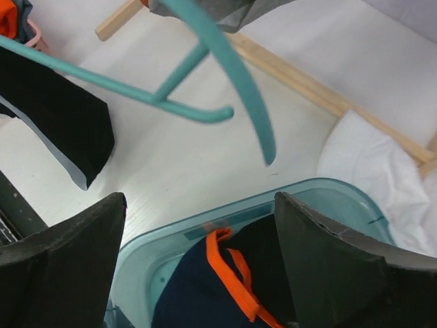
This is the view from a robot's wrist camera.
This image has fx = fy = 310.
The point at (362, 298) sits 7.0 centimetres from the camera.
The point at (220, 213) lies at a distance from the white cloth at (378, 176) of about 24.9 centimetres.
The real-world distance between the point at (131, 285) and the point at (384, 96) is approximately 51.7 centimetres.
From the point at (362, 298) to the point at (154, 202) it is 43.7 centimetres.
